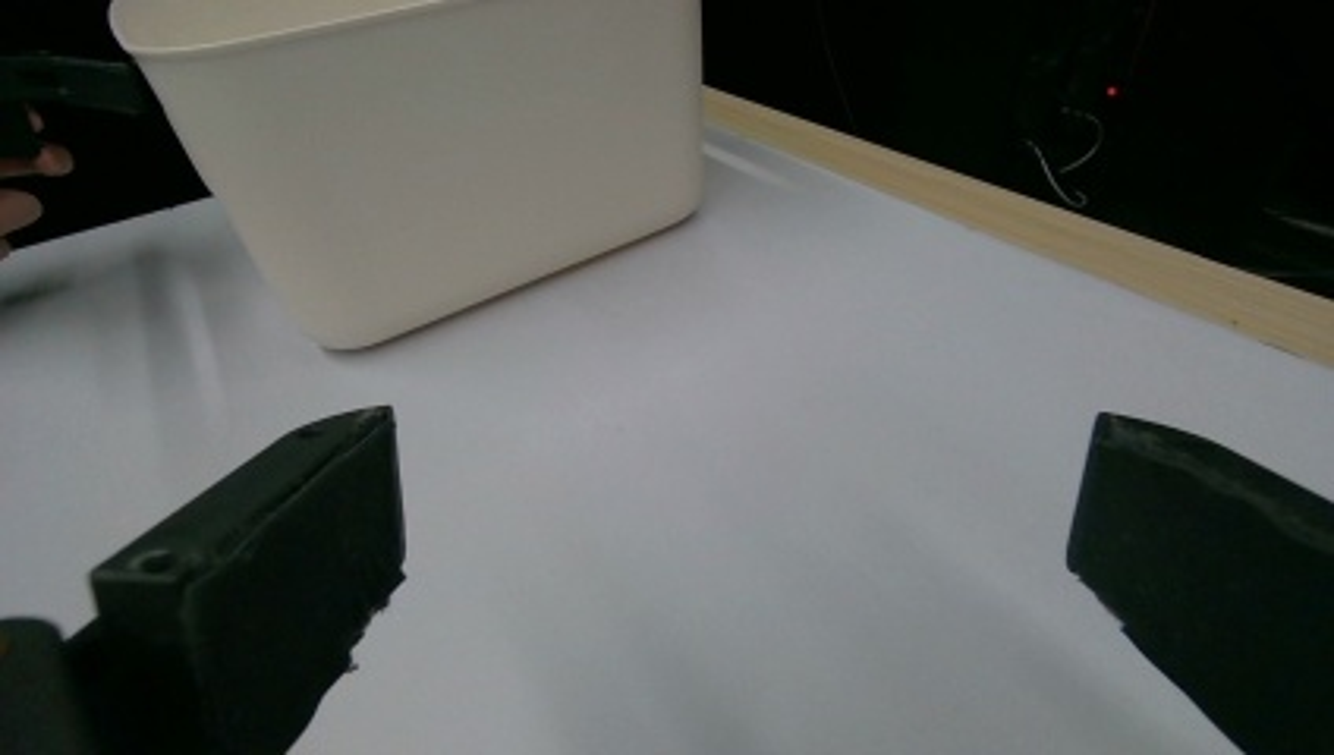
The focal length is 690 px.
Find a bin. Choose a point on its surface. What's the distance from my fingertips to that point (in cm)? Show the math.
Where the fingertips would meet: pixel (719, 417), depth ≈ 11.2 cm
Bin: pixel (438, 143), depth ≈ 30.3 cm
Forward = object depth − fingertip depth = 30.3 − 11.2 = 19.1 cm
Right of the fingertips ≈ -10.9 cm
Down from the fingertips ≈ -11.1 cm
Total distance = √(forward² + right² + down²) = √(19.1² + (-10.9)² + (-11.1)²) = 24.6 cm
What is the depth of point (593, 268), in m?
0.39
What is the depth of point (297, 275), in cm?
30.9
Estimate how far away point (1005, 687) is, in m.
0.19
